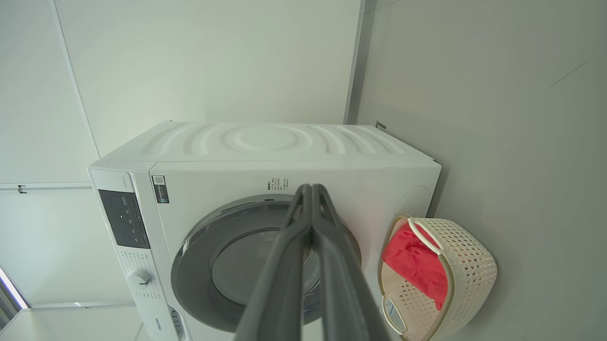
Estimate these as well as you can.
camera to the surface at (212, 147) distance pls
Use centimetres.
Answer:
Around 56.5 centimetres.
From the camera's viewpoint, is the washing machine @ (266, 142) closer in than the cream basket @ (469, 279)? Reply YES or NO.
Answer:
NO.
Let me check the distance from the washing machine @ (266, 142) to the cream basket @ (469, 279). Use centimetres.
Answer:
Around 53.5 centimetres.
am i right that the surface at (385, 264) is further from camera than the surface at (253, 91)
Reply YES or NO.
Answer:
NO.
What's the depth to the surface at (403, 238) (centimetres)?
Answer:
Around 55.0 centimetres.
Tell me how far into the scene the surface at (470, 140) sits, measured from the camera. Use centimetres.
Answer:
Around 51.5 centimetres.
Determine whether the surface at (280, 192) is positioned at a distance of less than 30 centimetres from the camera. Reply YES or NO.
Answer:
NO.
